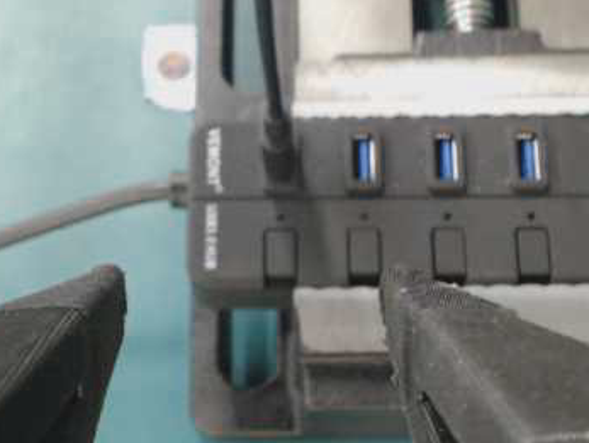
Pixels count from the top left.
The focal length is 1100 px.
What's the z-distance of the USB at [277, 160] from the camera?
Answer: 0.27 m
Does the camera see the spot at [297, 112] at a greater distance than the spot at [68, 43]?
Answer: no
0.68 m — is the spot at [197, 350] closer than that to the camera?
Answer: yes
The fixed hub at [498, 213] is how far from the camera?
Answer: 0.27 m
the camera and the spot at [146, 126] more than 0.18 m apart?
Answer: yes
I want to know how far the spot at [128, 246] is from the camera.
Answer: 0.33 m
how far away is the spot at [146, 126] from the USB at [277, 160]
Answer: 0.09 m
